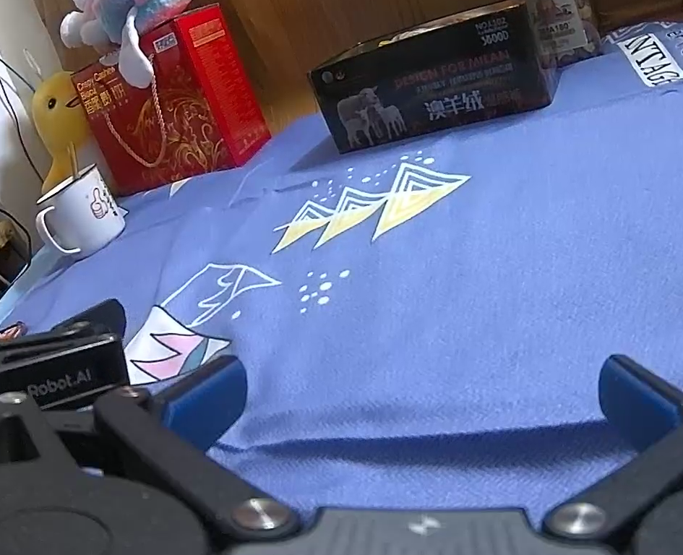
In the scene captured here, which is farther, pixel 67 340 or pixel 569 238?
pixel 569 238

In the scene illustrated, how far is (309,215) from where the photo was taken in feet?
1.274

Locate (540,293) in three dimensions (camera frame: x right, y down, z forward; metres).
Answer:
(0.083, 0.008, 0.216)

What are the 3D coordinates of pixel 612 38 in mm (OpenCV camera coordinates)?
(280, -250, 472)

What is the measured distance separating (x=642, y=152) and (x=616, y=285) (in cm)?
11.1

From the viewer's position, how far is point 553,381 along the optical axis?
0.176 meters

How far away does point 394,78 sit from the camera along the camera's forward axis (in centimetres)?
42.3

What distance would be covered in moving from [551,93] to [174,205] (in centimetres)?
40.0

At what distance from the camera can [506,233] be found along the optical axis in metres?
0.263

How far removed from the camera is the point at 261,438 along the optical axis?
219mm

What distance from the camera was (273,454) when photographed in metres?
0.211

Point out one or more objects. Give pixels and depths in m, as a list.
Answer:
- blue cloth (580, 231): 0.236 m

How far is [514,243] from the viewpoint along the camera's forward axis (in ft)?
0.827

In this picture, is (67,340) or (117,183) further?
(117,183)

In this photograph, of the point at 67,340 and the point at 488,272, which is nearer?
the point at 67,340

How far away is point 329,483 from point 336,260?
0.153 meters

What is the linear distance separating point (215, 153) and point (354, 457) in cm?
50.1

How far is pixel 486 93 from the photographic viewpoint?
39.7 cm
